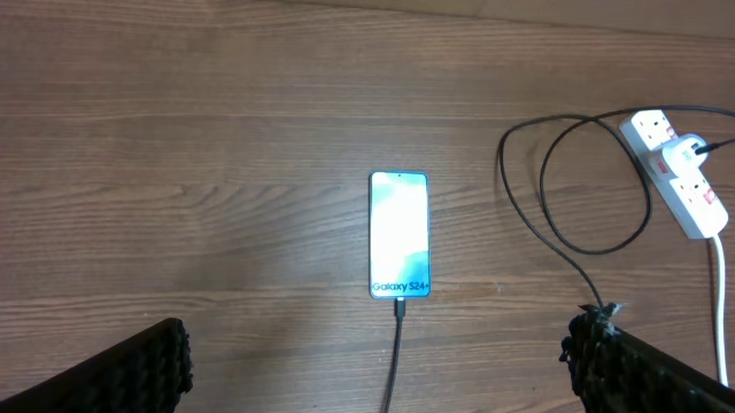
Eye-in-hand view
how far away is the surface at (706, 319) from the surface at (312, 62)
[A] 960 mm
[B] 669 mm
Answer: B
Work out how far the surface at (371, 182) is from the camera's viewpoint.
[A] 805 mm
[B] 280 mm
[C] 475 mm
Answer: C
Please compute the straight-line distance between the surface at (556, 248) and the surface at (709, 53).
[A] 458 mm
[B] 323 mm
Answer: A
If I drew a straight line from the surface at (304, 98) to the surface at (371, 182), how long would it be?
[A] 142 mm
[B] 68 mm
Answer: A
